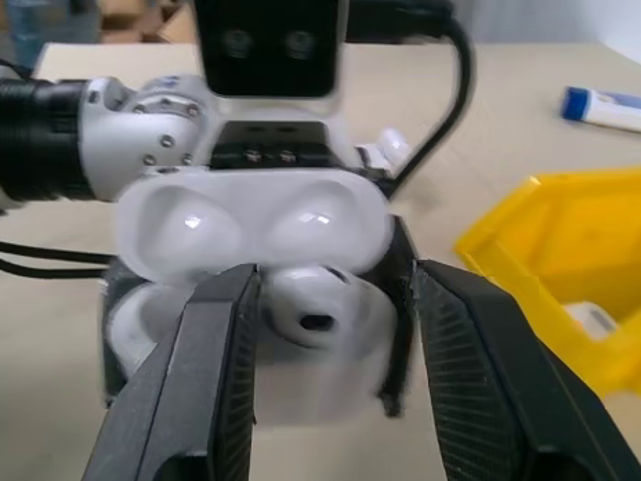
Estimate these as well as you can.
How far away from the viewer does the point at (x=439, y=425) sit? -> Estimated at 3.4 inches.
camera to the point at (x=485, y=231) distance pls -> 13.0 inches from the camera.
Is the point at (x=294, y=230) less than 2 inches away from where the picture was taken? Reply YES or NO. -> NO.
